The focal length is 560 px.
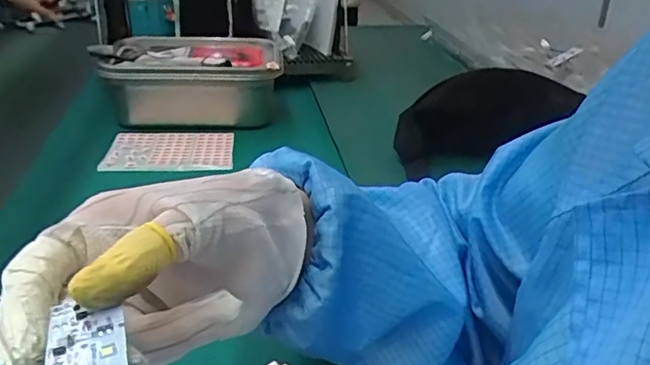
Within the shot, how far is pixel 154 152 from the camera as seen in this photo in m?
0.695

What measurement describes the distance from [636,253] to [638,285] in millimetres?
11

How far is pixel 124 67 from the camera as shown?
73.2cm

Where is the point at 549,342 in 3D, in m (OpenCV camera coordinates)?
(0.090, 0.064, 0.223)

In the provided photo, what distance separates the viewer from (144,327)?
0.705 ft

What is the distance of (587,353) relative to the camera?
8.06 inches

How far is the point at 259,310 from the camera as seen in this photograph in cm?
25.5

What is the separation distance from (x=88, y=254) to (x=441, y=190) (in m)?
0.273

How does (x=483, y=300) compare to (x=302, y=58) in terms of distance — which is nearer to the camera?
(x=483, y=300)

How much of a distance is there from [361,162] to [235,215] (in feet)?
3.141

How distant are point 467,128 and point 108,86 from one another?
464 millimetres

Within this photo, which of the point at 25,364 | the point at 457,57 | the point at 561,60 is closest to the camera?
the point at 25,364

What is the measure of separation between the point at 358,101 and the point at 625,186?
91.0 centimetres

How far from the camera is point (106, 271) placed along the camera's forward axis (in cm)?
18.8

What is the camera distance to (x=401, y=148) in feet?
2.114

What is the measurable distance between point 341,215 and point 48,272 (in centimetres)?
13.1

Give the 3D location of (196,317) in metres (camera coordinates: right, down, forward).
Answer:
(-0.049, 0.051, 0.214)

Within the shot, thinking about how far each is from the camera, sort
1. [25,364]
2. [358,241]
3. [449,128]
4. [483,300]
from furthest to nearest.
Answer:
[449,128] → [483,300] → [358,241] → [25,364]

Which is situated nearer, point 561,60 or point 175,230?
point 175,230

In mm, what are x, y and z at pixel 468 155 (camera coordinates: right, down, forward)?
(174, -32, 675)

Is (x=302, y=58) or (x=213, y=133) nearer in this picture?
(x=213, y=133)

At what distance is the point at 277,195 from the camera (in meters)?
0.257

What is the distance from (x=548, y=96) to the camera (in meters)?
0.692
